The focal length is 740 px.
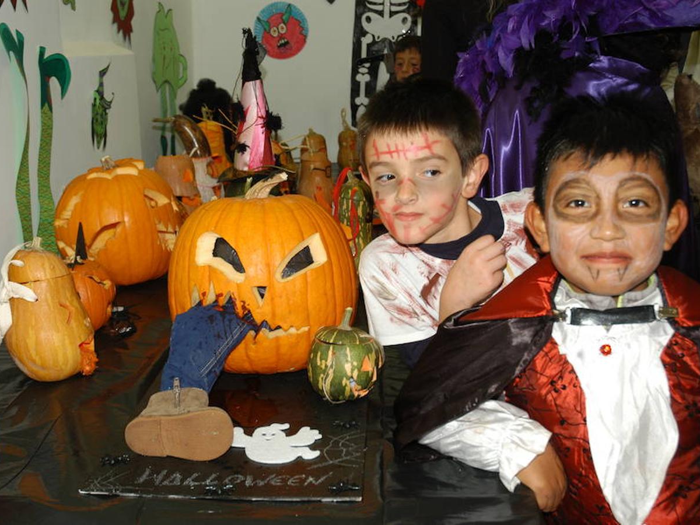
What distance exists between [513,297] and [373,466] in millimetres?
412

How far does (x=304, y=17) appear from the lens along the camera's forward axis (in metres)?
5.60

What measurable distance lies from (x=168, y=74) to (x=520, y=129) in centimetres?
296

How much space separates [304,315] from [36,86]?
1.33 metres

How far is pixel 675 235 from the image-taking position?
1.33 meters

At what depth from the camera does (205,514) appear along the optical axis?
3.94 ft

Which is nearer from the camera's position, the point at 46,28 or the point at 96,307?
the point at 96,307

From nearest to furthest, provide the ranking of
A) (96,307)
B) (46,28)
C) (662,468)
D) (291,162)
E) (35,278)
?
(662,468), (35,278), (96,307), (46,28), (291,162)

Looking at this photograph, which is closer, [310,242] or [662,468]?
[662,468]

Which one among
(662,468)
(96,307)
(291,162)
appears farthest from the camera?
(291,162)

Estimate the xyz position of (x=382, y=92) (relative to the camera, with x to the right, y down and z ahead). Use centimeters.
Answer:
(8, -43, 186)

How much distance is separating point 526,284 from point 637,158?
1.00 feet

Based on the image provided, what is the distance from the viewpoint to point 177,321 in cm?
166

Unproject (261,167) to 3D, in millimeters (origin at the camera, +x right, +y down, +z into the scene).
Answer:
(-323, -347, 2696)

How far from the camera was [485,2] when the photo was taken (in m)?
2.26

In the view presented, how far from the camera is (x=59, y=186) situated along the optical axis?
2.60 metres

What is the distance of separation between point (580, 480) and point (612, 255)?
43 cm

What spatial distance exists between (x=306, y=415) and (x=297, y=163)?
319cm

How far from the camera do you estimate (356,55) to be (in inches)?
224

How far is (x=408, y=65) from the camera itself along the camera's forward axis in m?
4.37

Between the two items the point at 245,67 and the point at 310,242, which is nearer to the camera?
the point at 310,242

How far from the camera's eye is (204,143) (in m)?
3.30

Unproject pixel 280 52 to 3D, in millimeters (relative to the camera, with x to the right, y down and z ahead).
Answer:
(-526, -1598, 5618)
